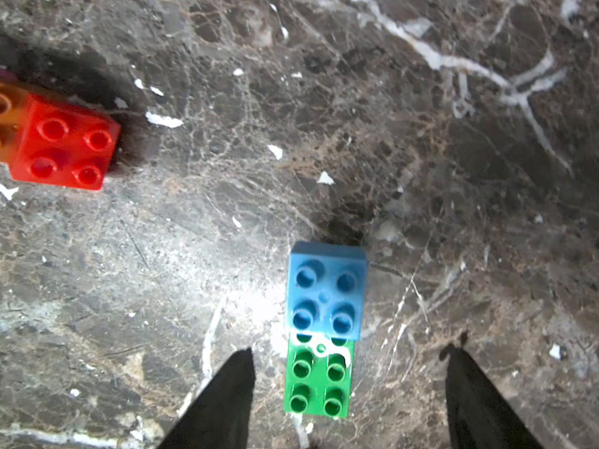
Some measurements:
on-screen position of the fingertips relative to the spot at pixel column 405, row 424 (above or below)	above
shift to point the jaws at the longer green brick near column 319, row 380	left by 1.3 centimeters and down by 6.1 centimeters
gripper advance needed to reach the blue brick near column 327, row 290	4.0 centimeters
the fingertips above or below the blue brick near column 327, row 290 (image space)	below
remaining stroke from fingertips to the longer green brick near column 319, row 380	3.7 centimeters
